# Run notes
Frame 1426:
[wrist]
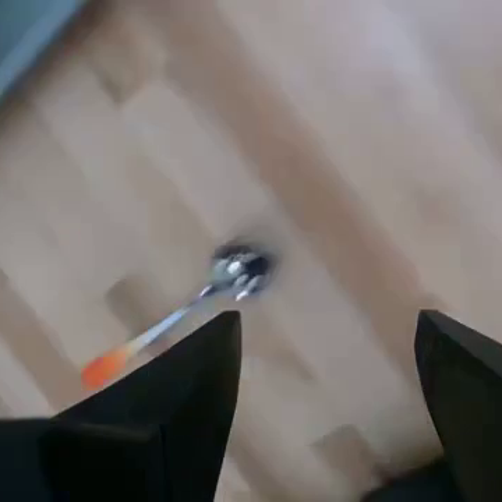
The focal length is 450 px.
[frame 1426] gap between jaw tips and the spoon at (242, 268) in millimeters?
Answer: 165 millimeters
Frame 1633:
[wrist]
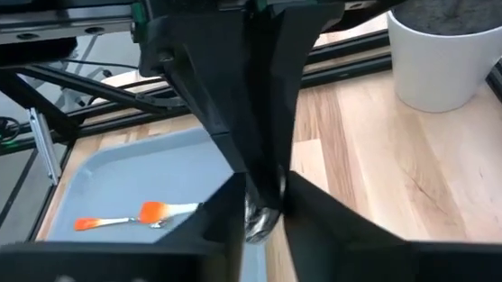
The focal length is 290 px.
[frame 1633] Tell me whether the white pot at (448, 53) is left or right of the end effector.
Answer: right
